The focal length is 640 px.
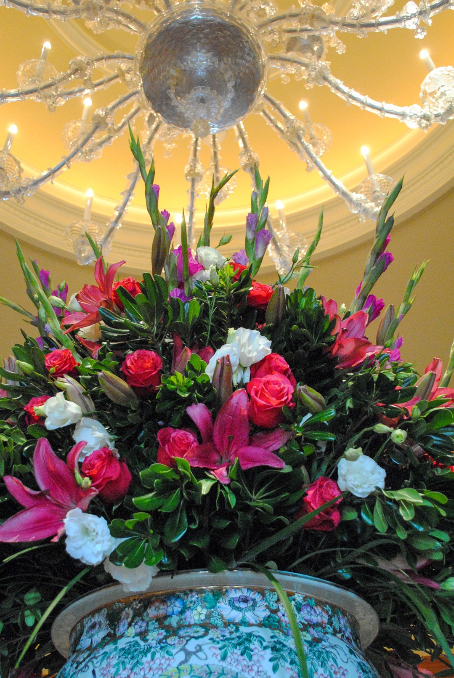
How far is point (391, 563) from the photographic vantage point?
558mm

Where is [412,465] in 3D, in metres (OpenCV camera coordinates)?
(0.17, 0.12, 0.60)

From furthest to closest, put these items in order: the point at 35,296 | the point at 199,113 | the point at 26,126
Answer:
the point at 26,126 → the point at 199,113 → the point at 35,296

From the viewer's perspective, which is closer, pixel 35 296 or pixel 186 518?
pixel 186 518

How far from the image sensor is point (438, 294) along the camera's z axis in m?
4.36

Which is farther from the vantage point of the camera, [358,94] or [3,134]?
[3,134]

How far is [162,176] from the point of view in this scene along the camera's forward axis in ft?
14.0

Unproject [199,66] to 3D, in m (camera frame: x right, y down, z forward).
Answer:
(-0.07, -0.69, 1.66)

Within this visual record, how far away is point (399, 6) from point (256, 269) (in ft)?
10.7

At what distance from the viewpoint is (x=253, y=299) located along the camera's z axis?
70 cm

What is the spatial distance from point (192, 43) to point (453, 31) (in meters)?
2.35

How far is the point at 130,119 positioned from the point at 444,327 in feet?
9.79

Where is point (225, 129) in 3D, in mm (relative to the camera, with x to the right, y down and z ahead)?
(-5, -597, 1854)

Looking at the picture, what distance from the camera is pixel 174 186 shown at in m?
4.38

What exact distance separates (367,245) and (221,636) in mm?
3976

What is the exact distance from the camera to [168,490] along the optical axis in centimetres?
50

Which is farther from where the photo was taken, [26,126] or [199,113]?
[26,126]

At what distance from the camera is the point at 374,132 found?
4.03m

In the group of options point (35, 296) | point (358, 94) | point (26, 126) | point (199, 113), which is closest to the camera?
point (35, 296)

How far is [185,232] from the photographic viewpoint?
2.20 feet

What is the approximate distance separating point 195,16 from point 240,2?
0.50 m

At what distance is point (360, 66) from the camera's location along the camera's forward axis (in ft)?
12.2

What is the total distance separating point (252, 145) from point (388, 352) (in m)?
3.67
